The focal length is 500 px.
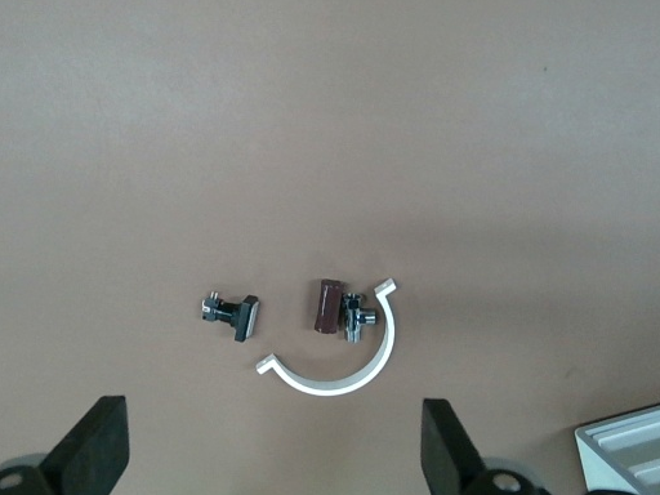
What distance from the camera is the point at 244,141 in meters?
0.575

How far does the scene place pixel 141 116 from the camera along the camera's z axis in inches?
22.07

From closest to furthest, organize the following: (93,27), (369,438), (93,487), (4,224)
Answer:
(93,487)
(93,27)
(4,224)
(369,438)

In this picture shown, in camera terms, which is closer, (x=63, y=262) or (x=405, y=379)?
(x=63, y=262)

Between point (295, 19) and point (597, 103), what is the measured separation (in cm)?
36.7

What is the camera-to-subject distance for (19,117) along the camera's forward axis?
55.0 centimetres

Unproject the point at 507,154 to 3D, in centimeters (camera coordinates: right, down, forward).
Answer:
(21.1, -11.2, 60.2)

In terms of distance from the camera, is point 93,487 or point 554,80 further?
point 554,80

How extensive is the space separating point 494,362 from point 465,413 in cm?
7.7

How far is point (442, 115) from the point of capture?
23.13 inches

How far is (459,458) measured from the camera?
120 millimetres

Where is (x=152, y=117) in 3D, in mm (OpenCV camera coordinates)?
(-204, -149, 562)

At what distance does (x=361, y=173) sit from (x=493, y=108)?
6.73 inches

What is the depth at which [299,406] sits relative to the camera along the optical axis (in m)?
0.646

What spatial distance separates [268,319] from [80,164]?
0.289 meters

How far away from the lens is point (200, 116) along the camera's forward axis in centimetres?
56.6

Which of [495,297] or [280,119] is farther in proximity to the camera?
[495,297]

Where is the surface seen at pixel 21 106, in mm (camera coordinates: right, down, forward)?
(-353, -161, 547)

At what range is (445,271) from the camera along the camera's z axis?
625mm

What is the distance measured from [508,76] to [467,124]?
0.071 m

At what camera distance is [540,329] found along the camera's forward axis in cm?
65.0

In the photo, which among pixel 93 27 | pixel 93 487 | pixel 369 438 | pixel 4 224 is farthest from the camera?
pixel 369 438

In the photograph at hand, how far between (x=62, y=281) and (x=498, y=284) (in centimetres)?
53.6
